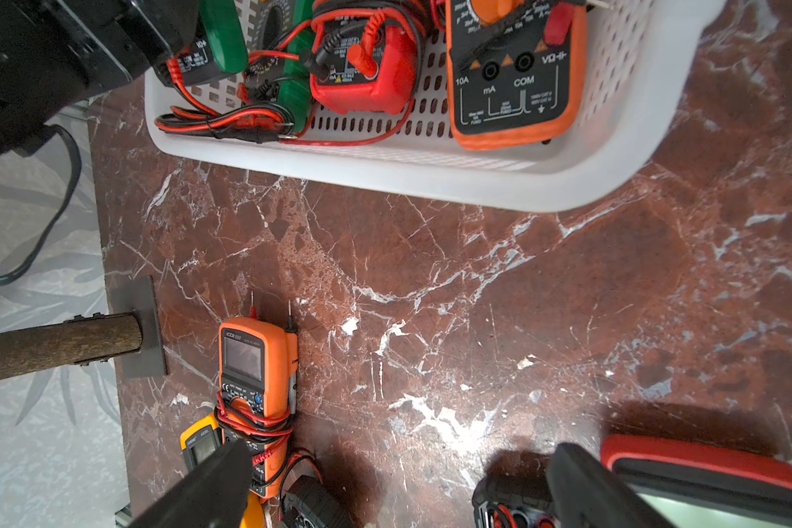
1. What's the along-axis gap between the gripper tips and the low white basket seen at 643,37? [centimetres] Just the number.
7.3
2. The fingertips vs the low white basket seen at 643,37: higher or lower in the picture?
Lower.
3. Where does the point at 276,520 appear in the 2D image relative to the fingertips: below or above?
Below.
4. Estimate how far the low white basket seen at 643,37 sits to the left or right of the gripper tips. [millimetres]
86 right
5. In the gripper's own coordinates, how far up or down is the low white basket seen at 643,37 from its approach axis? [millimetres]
107 up
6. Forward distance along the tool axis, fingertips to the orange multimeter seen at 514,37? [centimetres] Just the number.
15.7
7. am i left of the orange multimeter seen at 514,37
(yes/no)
Yes.
